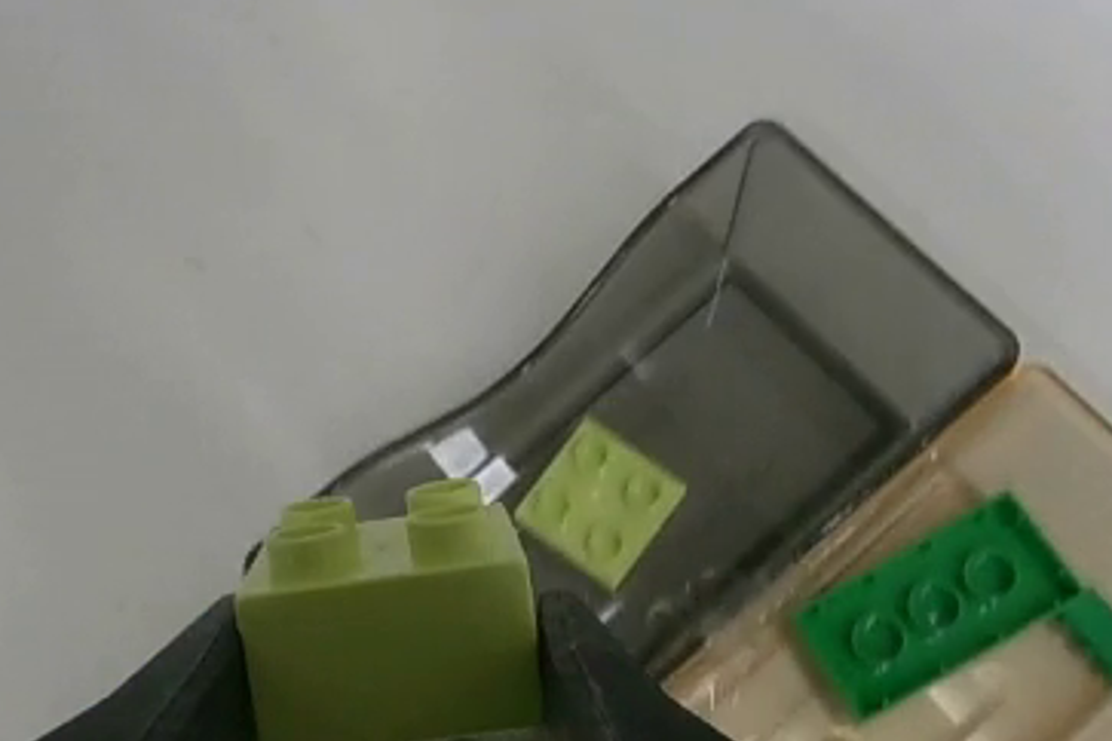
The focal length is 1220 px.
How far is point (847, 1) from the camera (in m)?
0.353
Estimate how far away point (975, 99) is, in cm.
34.1
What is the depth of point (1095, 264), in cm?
32.5
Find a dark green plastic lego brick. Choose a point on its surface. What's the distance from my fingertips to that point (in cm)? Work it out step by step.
Where the fingertips would meet: at (404, 619), depth ~ 14.9 cm
Dark green plastic lego brick: at (969, 589), depth ~ 29.4 cm
Forward = object depth - fingertip depth = 29.4 - 14.9 = 14.5 cm
Right of the fingertips ~ 13.2 cm
Down from the fingertips ~ 1.2 cm
Total distance = sqrt(forward**2 + right**2 + down**2) = sqrt(14.5**2 + 13.2**2 + 1.2**2) = 19.6 cm
